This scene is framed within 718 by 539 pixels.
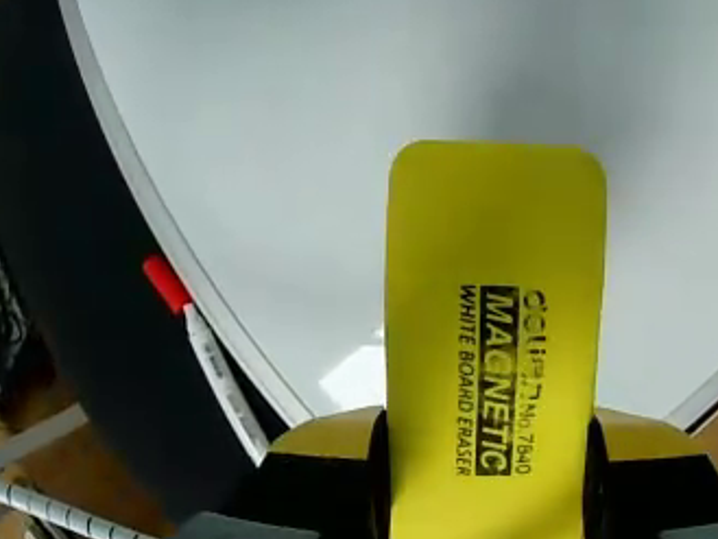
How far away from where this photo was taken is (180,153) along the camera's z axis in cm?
26.0

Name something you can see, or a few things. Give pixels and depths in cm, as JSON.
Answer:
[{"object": "marker", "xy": [206, 339], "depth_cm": 26.5}, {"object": "yellow eraser", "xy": [494, 348], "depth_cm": 8.5}]

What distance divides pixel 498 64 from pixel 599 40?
5.8 cm

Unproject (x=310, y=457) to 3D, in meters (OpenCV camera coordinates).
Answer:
(-0.011, 0.038, 0.088)

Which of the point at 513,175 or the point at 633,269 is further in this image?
the point at 633,269

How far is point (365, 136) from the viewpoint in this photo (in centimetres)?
23.2

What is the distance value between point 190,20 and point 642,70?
275 millimetres

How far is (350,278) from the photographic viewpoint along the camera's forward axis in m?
0.242

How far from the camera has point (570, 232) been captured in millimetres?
84

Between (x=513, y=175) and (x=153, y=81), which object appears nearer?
(x=513, y=175)

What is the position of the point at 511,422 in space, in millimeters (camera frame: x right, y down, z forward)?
(29, 31, 84)

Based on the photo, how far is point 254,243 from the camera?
25.3cm

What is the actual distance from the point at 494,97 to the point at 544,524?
19.8cm

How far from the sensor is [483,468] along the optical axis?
0.280 ft

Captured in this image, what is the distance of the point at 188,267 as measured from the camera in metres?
0.265

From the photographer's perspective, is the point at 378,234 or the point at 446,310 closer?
the point at 446,310

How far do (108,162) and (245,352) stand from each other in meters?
0.156

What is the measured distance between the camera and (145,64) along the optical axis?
10.33 inches
